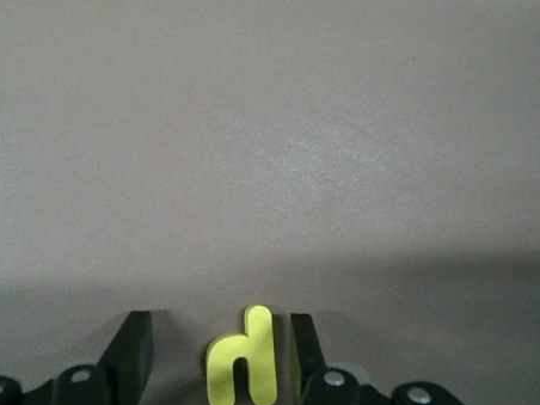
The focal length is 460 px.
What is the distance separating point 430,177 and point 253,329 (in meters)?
0.091

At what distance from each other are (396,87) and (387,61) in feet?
0.037

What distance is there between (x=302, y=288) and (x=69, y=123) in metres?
0.103

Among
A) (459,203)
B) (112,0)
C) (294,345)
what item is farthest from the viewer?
(459,203)

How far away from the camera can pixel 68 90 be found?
16.1cm

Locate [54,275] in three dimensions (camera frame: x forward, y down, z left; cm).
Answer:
(15.6, 2.5, 7.4)

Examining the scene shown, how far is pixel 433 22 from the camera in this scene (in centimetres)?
19.0

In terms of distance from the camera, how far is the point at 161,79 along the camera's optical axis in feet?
0.550

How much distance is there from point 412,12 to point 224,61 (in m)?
0.082

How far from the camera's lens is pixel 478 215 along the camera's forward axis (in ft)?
0.615

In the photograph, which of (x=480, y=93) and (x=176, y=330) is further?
(x=480, y=93)

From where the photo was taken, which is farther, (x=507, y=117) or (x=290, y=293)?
(x=507, y=117)

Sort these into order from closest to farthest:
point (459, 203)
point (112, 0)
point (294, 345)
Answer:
1. point (294, 345)
2. point (112, 0)
3. point (459, 203)

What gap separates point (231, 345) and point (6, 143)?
0.341 ft

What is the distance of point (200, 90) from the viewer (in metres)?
0.170

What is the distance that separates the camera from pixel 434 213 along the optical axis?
0.184m

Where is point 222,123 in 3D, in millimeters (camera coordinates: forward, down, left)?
(171, -29, 18)

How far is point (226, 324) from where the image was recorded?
166mm

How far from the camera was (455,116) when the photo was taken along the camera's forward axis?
0.620 ft

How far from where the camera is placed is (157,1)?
16.9cm

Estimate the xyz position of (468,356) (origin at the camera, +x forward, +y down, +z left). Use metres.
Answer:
(0.182, 0.058, -0.075)

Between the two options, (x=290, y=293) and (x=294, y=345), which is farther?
(x=290, y=293)

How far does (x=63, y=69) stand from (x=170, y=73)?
0.038 meters
